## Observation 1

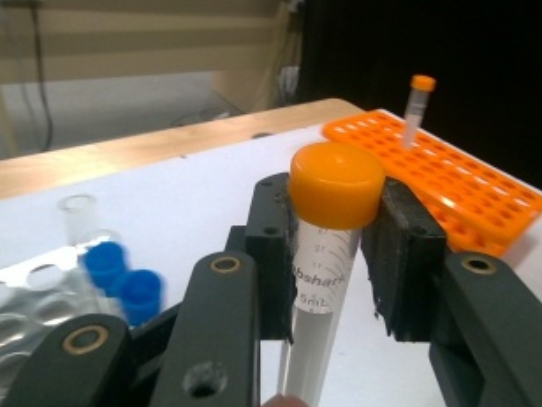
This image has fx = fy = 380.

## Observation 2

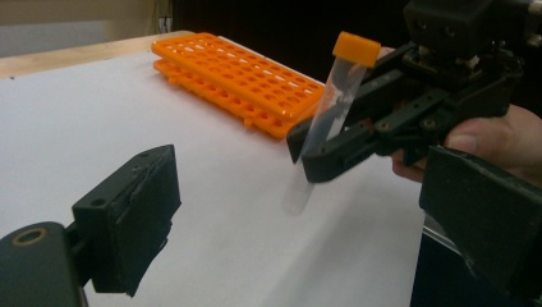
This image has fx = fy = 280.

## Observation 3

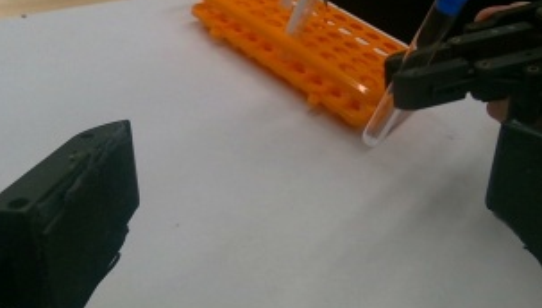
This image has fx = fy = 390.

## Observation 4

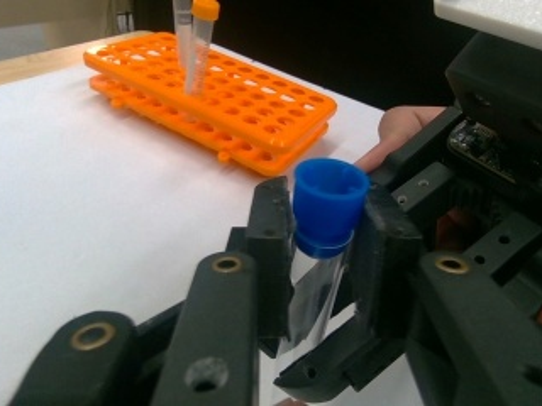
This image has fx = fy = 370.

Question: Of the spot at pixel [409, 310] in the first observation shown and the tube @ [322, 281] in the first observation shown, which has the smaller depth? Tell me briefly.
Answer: The spot at pixel [409, 310] in the first observation shown, I think.

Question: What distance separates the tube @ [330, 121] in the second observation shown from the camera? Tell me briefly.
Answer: Its depth is about 14.3 cm.

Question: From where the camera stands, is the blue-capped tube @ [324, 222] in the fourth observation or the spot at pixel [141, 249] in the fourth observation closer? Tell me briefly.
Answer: The blue-capped tube @ [324, 222] in the fourth observation is nearer the lens.

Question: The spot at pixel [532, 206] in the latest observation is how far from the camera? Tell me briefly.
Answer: Roughly 11.3 cm from the viewpoint.

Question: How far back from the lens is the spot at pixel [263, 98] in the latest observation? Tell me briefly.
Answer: Its depth is about 36.3 cm.

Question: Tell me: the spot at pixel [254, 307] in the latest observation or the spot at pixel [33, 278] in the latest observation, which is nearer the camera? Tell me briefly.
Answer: The spot at pixel [254, 307] in the latest observation sits closer.

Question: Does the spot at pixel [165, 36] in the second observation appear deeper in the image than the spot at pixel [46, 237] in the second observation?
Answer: yes

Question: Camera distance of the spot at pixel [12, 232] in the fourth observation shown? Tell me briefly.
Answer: Roughly 25.3 cm.

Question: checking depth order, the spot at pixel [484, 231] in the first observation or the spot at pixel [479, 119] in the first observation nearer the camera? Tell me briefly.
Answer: It's the spot at pixel [484, 231] in the first observation.

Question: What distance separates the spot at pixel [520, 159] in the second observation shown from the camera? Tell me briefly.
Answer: 17.2 cm from the camera.

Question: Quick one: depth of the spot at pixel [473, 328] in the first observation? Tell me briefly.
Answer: I'd say 6.0 cm.

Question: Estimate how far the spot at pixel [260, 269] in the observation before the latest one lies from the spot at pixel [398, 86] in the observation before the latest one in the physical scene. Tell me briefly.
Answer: Around 13.5 cm.

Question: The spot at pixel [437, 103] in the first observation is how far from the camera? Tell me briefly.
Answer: Looks like 119.8 cm.

